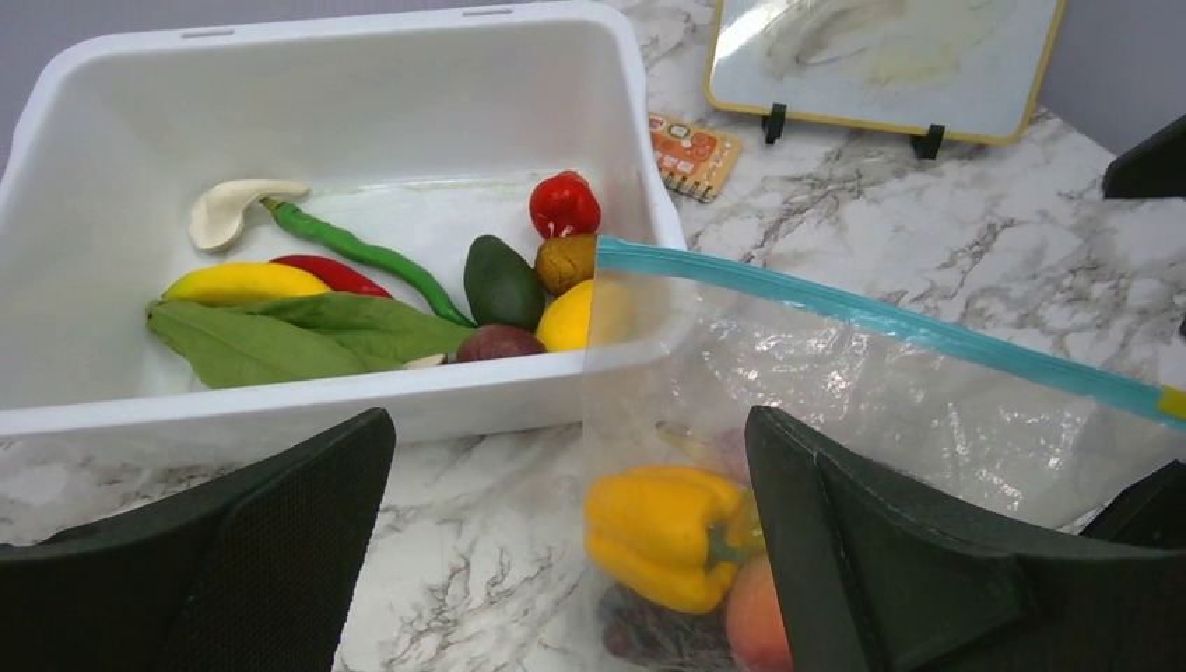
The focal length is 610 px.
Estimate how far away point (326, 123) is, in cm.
50.6
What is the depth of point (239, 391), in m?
0.307
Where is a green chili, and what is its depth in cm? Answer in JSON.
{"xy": [298, 223], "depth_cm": 52.0}
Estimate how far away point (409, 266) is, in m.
0.495
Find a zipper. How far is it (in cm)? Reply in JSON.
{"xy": [1154, 402], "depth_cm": 24.6}
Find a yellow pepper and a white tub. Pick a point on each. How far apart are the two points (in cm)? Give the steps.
Yellow pepper: pixel (665, 539), depth ~ 29.7 cm
White tub: pixel (421, 111), depth ~ 50.6 cm
Difference in the image plane ~ 34.3 cm
Depth difference = 50.6 - 29.7 = 20.9 cm
Straight-line distance = sqrt(difference in the image plane**2 + depth difference**2) = sqrt(34.3**2 + 20.9**2) = 40.2 cm
